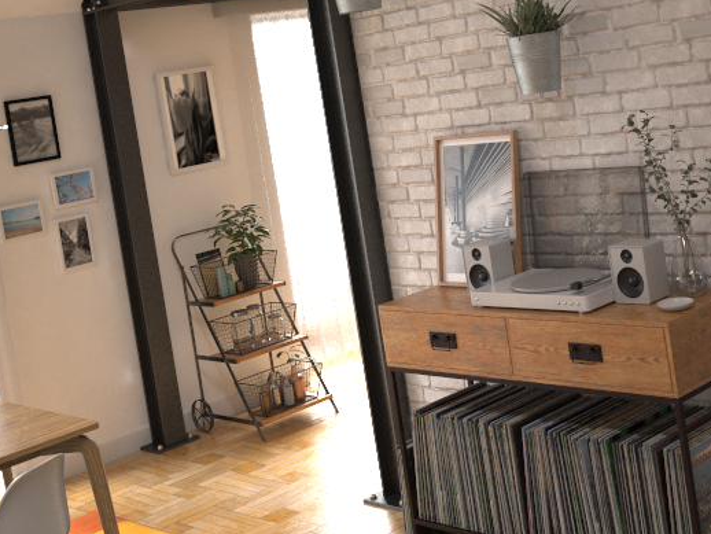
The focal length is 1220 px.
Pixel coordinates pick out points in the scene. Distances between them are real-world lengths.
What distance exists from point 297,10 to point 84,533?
11.1 feet

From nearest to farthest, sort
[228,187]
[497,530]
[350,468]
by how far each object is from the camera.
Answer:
[497,530]
[350,468]
[228,187]

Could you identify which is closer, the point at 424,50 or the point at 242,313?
the point at 424,50

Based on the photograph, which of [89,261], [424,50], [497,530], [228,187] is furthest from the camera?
[228,187]

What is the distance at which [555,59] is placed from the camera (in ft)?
13.4

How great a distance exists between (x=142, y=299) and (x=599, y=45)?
3231 mm

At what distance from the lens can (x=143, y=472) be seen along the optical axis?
20.7ft

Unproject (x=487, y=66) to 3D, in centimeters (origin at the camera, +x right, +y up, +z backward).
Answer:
(50, 75, -453)

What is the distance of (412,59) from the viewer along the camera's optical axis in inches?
189

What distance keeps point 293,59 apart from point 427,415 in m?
3.39

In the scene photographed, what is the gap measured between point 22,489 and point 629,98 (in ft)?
7.58

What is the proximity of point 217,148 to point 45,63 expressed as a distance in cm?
115

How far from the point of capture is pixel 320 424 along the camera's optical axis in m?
6.64

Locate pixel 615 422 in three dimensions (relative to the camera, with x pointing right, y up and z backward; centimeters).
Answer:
(86, -51, -412)

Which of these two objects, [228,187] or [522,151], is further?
[228,187]

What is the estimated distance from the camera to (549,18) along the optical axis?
4.05 m

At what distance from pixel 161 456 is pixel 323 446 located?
0.90 m

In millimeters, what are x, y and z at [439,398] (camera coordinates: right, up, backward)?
(350, -538, -5136)

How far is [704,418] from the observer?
403 cm

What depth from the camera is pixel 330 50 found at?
5089mm

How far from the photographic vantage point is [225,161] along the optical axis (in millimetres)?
7032

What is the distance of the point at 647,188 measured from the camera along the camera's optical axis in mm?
3973

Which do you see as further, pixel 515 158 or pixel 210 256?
pixel 210 256
